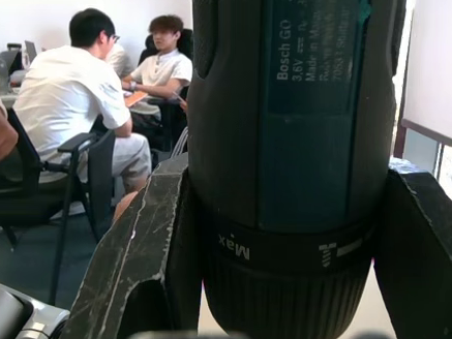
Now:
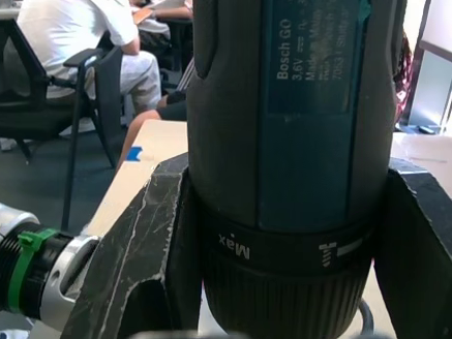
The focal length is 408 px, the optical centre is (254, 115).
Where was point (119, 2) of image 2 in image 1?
[112, 87]
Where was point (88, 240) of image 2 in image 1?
out of view
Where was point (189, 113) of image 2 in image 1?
on the gripper
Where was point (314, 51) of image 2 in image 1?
moved
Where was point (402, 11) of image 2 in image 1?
on the gripper
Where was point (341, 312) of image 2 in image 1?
on the gripper
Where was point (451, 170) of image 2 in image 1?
hidden
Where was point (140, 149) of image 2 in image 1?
hidden
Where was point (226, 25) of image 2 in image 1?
on the gripper
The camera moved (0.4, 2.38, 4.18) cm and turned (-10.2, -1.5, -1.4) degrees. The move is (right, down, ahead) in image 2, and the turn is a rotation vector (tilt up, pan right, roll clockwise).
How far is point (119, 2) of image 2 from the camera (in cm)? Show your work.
Same point in image 1: (112, 87)
Lens distortion: small
Without the rotation = (112, 87) rotated by (10.2, 1.5, 1.4) degrees = (122, 9)
Shift in y = 9 - 2 = 7 px, too small to triangulate
Depth ≈ 168.1 cm
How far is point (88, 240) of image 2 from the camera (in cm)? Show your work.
Same point in image 1: out of view, so can't triangulate
Depth ≈ 27.4 cm
